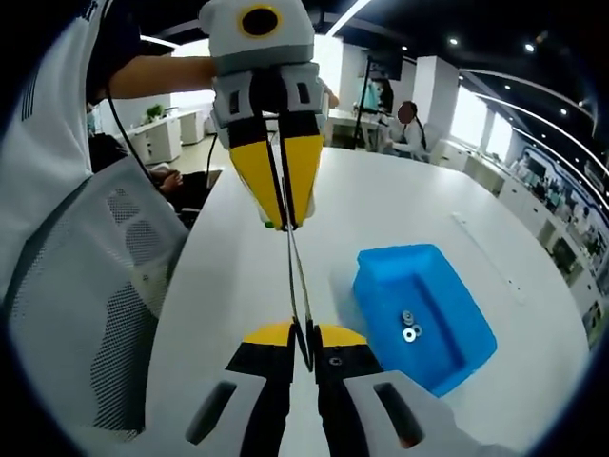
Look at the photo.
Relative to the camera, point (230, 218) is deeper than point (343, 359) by 25.6 cm.
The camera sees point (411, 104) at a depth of 153.7 cm.
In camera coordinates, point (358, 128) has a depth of 173.4 cm.
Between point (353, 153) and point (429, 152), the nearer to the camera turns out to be point (353, 153).
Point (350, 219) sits 35.6 cm from the camera.
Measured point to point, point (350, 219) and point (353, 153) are 45.4 cm apart.
